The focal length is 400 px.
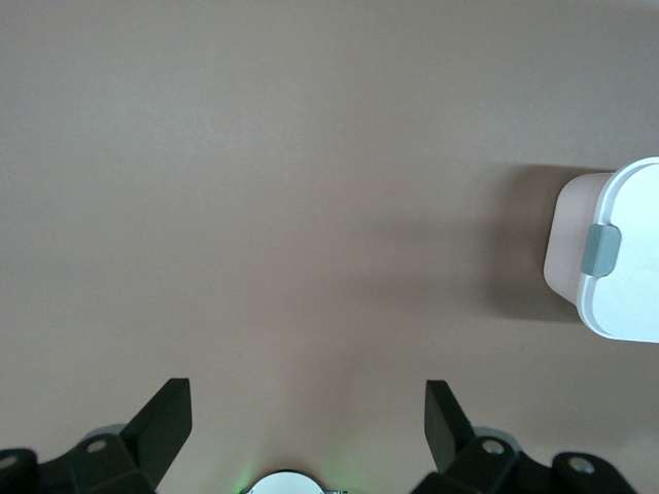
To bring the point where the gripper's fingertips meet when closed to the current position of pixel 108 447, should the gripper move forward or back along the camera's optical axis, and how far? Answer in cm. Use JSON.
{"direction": "back", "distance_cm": 6.0}

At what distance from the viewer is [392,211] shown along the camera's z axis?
2.067 ft

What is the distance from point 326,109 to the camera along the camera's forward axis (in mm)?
595

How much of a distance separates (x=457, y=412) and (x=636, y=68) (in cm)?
71.8

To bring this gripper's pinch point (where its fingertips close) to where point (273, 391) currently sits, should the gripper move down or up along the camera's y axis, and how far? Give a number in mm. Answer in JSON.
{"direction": "down", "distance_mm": 179}

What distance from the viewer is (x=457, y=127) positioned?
60.8 cm

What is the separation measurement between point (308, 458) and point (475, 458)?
697mm

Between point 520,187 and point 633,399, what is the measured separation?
45.6 centimetres

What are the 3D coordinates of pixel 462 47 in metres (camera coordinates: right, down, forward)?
(0.192, -0.301, 0.586)

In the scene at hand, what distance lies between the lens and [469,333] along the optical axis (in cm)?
67.9

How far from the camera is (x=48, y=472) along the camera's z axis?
0.335 feet

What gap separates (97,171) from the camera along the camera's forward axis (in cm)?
59.7

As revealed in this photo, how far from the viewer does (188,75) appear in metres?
0.576

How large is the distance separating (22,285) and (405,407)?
0.662 m

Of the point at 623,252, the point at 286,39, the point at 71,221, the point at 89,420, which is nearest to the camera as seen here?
the point at 623,252

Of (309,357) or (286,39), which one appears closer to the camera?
(286,39)

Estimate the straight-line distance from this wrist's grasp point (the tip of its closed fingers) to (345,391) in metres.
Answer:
0.557

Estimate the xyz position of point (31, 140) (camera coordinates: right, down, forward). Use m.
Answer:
(-0.445, -0.164, 0.584)

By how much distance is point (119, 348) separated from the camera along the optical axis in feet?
2.150

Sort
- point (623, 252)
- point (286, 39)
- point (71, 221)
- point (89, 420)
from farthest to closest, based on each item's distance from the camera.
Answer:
point (89, 420) → point (71, 221) → point (286, 39) → point (623, 252)

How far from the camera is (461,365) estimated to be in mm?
690

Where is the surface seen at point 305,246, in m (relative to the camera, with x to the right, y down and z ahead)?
(-0.044, -0.008, 0.635)

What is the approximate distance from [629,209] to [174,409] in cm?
56.0

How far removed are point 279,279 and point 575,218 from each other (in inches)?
17.61

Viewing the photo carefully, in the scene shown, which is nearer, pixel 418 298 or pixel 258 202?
pixel 258 202

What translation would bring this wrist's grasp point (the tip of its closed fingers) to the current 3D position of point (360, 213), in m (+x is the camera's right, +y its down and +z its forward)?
(0.054, -0.122, 0.464)

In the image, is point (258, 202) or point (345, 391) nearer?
point (258, 202)
